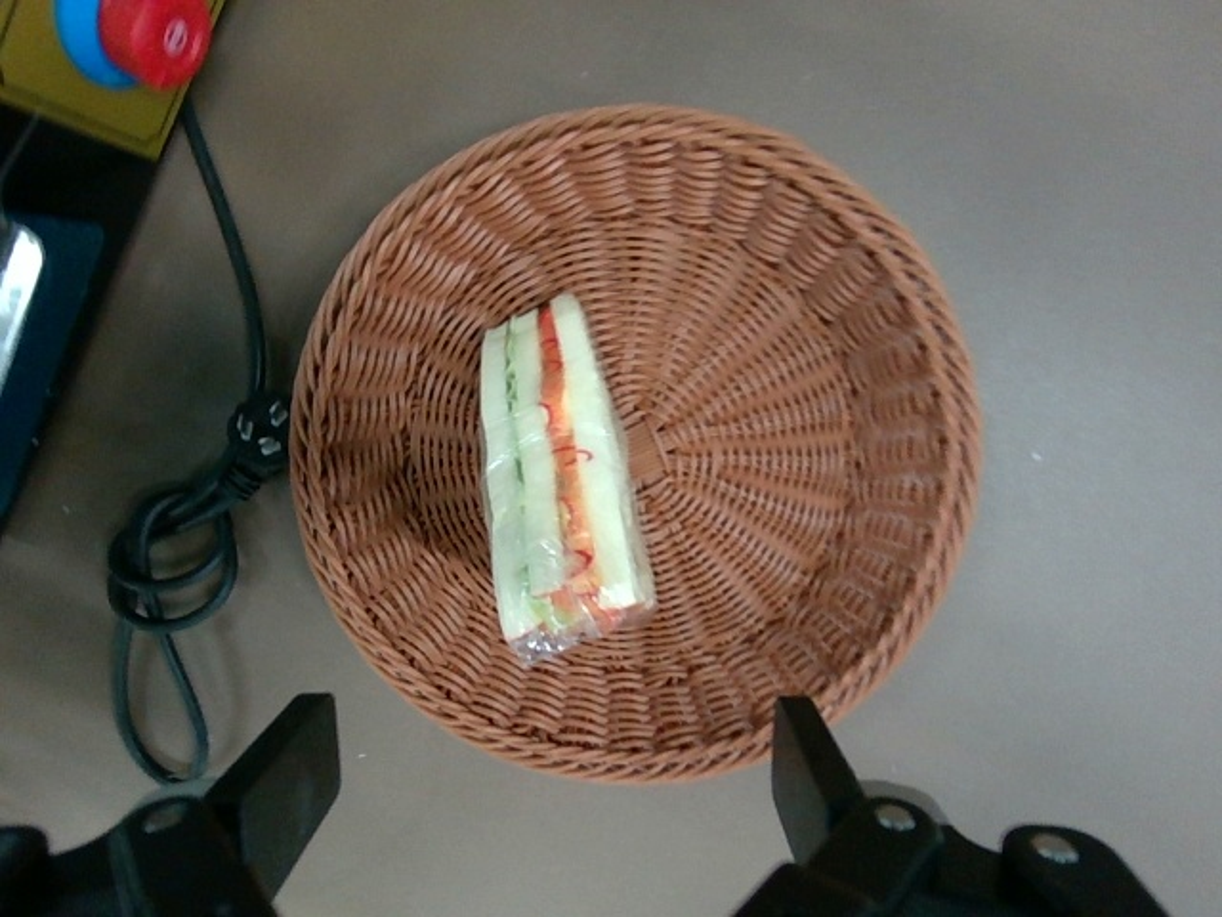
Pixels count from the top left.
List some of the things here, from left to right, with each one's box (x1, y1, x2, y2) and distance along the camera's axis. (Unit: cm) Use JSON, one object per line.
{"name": "black power cable", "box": [107, 97, 290, 783], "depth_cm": 38.1}
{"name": "brown wicker basket", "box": [292, 107, 980, 781], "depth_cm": 34.5}
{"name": "wrapped sandwich", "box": [481, 294, 655, 663], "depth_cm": 25.6}

